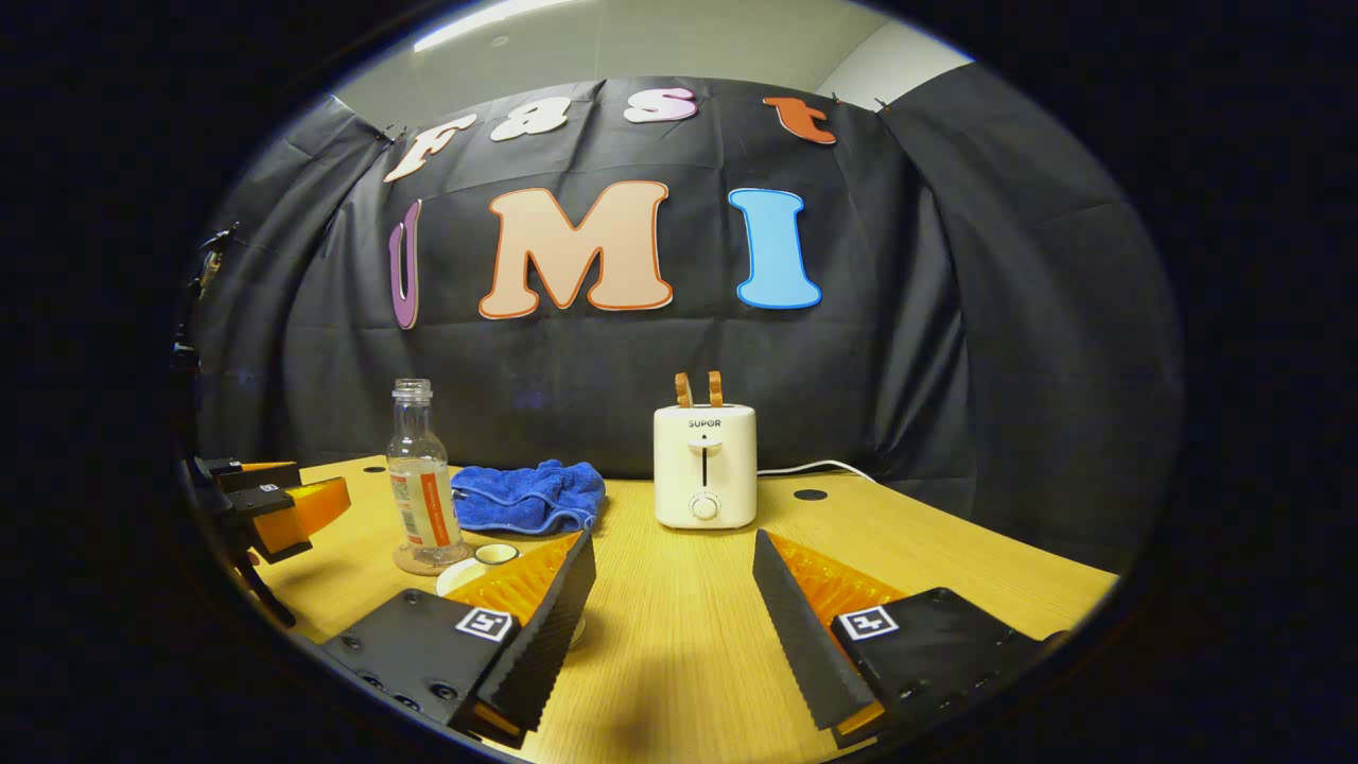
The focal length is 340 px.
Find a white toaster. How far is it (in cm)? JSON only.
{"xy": [704, 436], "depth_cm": 39.7}
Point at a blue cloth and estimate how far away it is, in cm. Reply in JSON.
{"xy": [544, 500], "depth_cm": 39.2}
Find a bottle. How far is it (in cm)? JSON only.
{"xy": [431, 548], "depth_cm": 22.4}
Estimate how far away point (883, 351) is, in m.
0.595
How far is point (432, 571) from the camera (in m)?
0.216
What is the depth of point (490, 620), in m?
0.061
